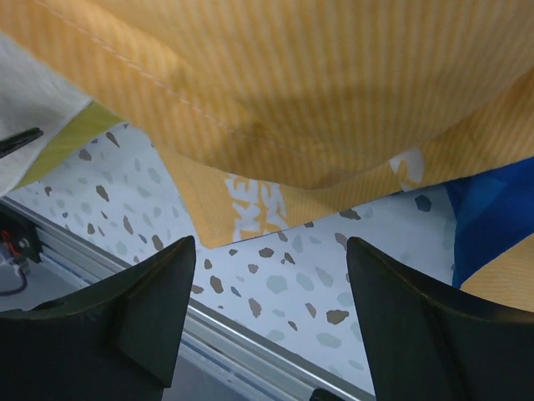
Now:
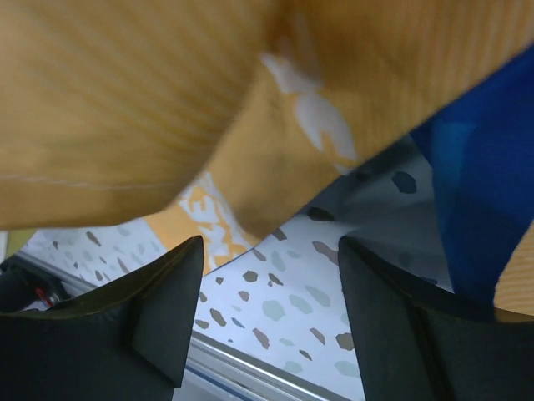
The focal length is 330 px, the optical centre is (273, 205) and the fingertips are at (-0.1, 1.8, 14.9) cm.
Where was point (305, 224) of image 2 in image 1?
[334, 218]
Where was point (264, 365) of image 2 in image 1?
[247, 332]
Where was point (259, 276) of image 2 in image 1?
[274, 253]
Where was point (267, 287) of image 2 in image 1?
[278, 264]
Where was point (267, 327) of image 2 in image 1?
[264, 298]
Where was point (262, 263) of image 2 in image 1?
[282, 243]
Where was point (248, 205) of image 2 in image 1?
[297, 195]
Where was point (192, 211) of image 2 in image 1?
[234, 189]
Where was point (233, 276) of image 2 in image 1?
[248, 250]
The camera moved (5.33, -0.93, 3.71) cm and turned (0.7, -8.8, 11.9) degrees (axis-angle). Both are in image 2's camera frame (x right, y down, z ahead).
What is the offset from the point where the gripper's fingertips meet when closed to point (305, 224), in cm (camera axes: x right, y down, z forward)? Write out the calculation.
In image 1: (334, 218)
Lens distortion: small
Without the rotation = (334, 218) rotated by (-0.7, 8.8, -11.9) degrees = (390, 204)
Disparity in x = 390 - 305 = 85 px
Pixels from centre = 390 - 273 = 117 px
Depth = (focal length · move right - pixels from centre · move ahead) / disparity = (330 · 5.33 - 117 · 3.71) / 85 = (1758.9 - 434.07) / 85 = 1324.83 / 85 = 15.6 cm
Right of the camera = (x - centre x) · depth / focal length = (305 - 273) · 15.6 / 330 = 1.5 cm
Down from the camera = (y - centre y) · depth / focal length = (224 - 205) · 15.6 / 330 = 0.9 cm
From the fingertips = (right, down, depth) - fingertips = (1.5, 0.9, 15.6) - (-0.1, 1.8, 14.9) = (1.6, -0.9, 0.7) cm
Is that point where the fingertips would close? maybe
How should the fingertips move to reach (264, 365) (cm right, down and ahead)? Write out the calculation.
In image 1: (247, 332)
Lens distortion: small
Without the rotation = (247, 332) rotated by (-0.7, 8.8, -11.9) degrees = (325, 335)
Disparity in x = 325 - 264 = 61 px
Pixels from centre = 325 - 273 = 52 px
Depth = (focal length · move right - pixels from centre · move ahead) / disparity = (330 · 5.33 - 52 · 3.71) / 61 = (1758.9 - 192.92) / 61 = 1565.98 / 61 = 25.7 cm
Right of the camera ≈ -0.8 cm
Down from the camera ≈ 12.6 cm
From the fingertips = (right, down, depth) - fingertips = (-0.8, 12.6, 25.7) - (-0.1, 1.8, 14.9) = (-0.7, 10.8, 10.8) cm
Is that point where the fingertips would close? no
